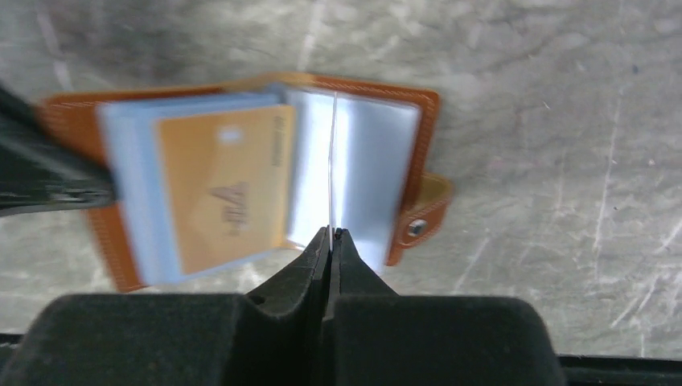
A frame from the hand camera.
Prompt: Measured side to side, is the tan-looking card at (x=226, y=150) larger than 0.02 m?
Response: Yes

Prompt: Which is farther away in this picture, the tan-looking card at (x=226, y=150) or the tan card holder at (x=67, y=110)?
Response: tan-looking card

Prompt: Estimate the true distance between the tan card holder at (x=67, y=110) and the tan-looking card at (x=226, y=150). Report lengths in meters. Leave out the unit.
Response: 0.053

